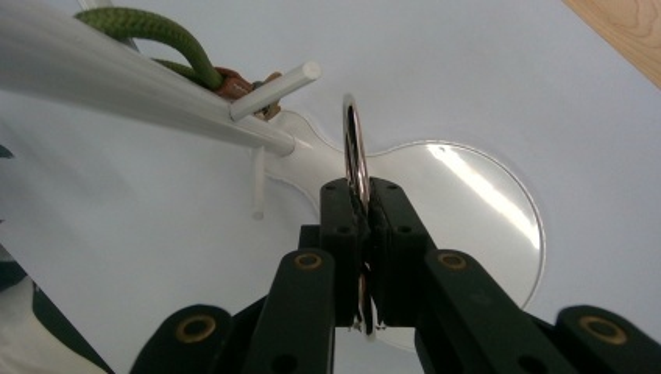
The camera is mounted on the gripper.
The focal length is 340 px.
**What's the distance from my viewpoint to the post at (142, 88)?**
Its depth is about 0.095 meters.

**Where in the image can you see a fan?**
I don't see a fan.

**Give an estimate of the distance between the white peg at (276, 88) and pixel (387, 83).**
I'd say 0.168 meters.

